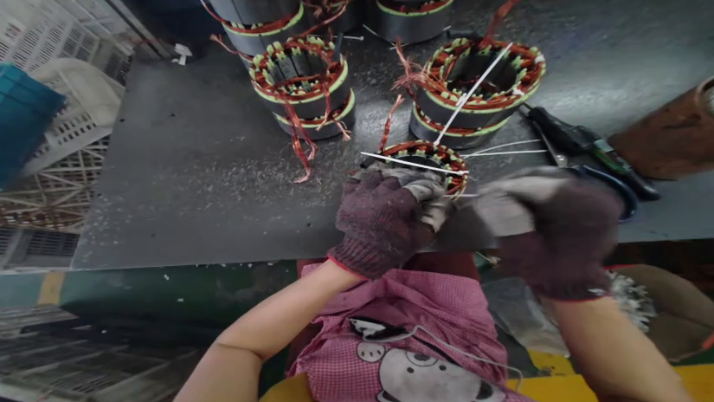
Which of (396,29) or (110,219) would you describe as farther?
(396,29)

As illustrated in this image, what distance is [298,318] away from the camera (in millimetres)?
273

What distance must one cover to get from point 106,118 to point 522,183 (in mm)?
686

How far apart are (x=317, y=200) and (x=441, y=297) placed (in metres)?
0.326

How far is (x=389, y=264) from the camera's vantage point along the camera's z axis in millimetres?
256

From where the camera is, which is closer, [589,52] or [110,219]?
[110,219]

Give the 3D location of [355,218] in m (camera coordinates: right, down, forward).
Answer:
(-0.003, 0.023, 0.264)

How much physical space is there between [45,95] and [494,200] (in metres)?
0.772

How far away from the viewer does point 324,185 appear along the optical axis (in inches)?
14.80

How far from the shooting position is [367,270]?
25.7cm

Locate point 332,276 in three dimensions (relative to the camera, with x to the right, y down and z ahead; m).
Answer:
(-0.026, 0.103, 0.274)

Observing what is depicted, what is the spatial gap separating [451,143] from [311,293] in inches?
11.92

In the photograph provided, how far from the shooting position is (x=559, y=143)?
372 millimetres

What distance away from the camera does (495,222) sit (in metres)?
0.212

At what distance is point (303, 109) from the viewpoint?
1.167ft

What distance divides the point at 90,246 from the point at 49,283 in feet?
4.879

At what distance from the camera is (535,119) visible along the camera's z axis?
0.392 meters

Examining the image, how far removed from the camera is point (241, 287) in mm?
1028

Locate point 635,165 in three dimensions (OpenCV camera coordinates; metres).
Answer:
(0.325, -0.055, 0.350)

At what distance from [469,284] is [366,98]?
1.499 feet
